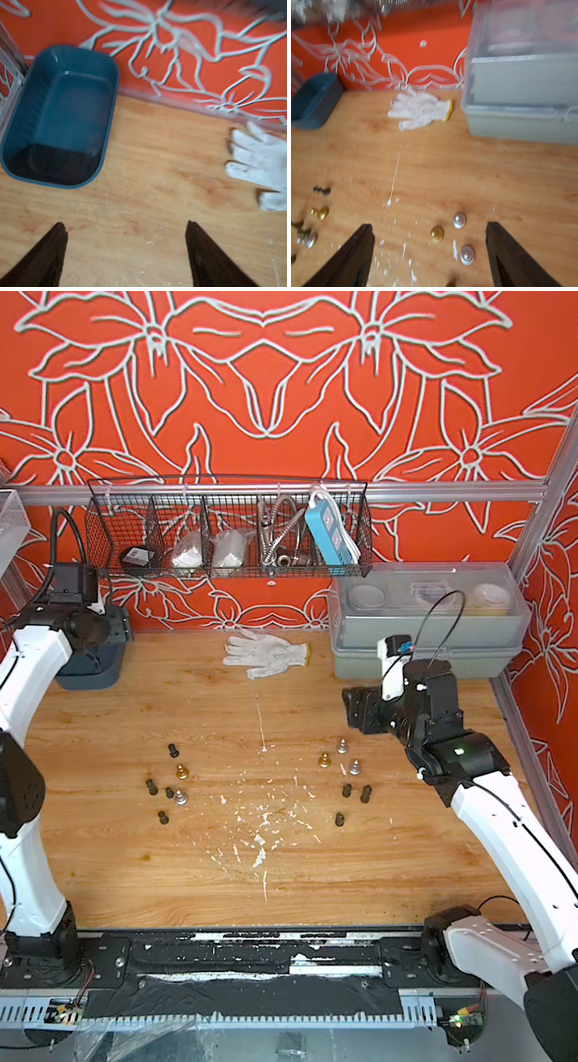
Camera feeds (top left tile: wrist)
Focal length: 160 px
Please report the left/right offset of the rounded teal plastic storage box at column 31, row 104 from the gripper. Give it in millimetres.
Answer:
178mm left
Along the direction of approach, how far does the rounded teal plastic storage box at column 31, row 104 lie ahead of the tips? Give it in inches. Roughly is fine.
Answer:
10in
